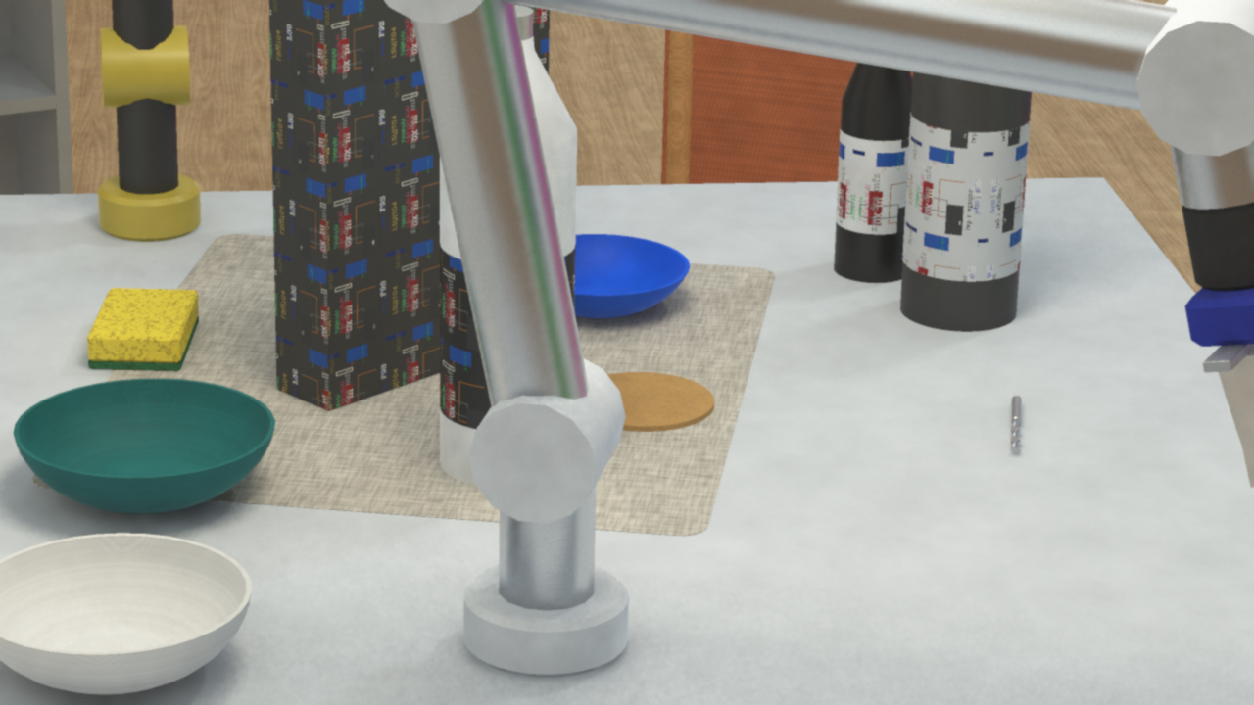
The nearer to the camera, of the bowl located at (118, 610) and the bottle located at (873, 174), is the bowl.
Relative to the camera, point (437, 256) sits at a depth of eight feet.
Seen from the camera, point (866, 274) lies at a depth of eight feet.
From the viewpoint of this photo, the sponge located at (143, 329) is eight feet away.
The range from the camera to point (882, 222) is eight feet.
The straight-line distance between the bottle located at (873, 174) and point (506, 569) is two feet.
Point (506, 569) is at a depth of six feet.
